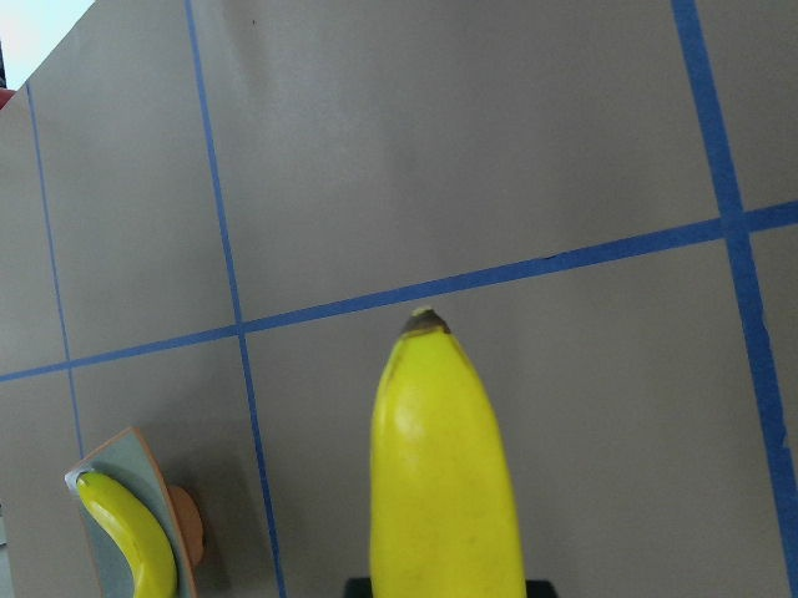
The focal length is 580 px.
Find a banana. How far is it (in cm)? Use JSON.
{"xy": [444, 520], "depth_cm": 13.4}
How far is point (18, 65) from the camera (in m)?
1.05
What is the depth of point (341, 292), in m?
0.44
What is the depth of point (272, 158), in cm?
47.6
